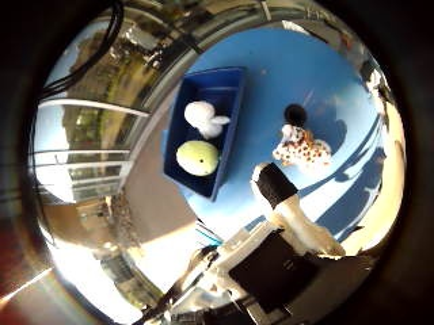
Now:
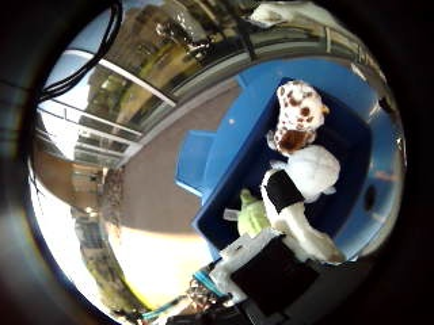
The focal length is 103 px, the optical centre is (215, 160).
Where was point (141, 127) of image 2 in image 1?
[126, 146]
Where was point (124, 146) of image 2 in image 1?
[117, 169]
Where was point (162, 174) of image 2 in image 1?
[157, 178]
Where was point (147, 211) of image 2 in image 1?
[157, 217]
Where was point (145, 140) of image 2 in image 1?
[134, 155]
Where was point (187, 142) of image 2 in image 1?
[165, 140]
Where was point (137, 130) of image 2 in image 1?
[124, 149]
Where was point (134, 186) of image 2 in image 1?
[139, 200]
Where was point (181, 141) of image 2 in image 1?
[163, 144]
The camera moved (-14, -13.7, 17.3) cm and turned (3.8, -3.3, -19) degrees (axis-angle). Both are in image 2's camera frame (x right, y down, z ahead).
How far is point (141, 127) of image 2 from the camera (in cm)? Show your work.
Same point in image 1: (126, 146)
Lens distortion: too large to triangulate
Estimated depth: about 185.3 cm
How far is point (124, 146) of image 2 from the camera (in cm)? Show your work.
Same point in image 1: (117, 169)
Lens distortion: too large to triangulate
Estimated depth: about 224.7 cm
